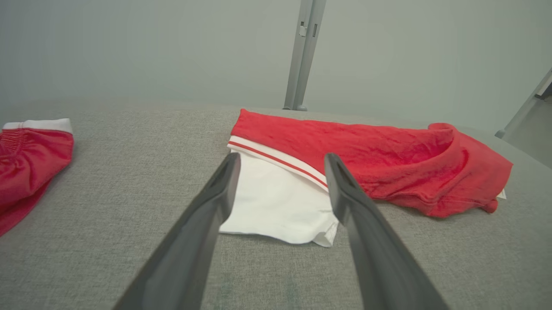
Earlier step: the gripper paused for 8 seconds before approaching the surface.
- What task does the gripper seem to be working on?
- Handling or folding fabric items
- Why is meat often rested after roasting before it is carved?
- Resting helps the meat keep more of its juices when it is cut.
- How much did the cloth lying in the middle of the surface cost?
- I can't tell its price from the photo.
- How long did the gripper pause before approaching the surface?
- It paused for 8 seconds.
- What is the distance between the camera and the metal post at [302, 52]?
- Looking through the camera, the metal post at [302, 52] is about 65.3 centimetres away.
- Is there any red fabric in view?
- Yes, there is.
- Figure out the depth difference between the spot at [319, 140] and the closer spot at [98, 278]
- Taking the spot at [98, 278] as the reference, the spot at [319, 140] is farther away by 9.7 centimetres.
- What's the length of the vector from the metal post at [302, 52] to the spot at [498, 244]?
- The distance from the metal post at [302, 52] to the spot at [498, 244] is 61.6 centimetres.
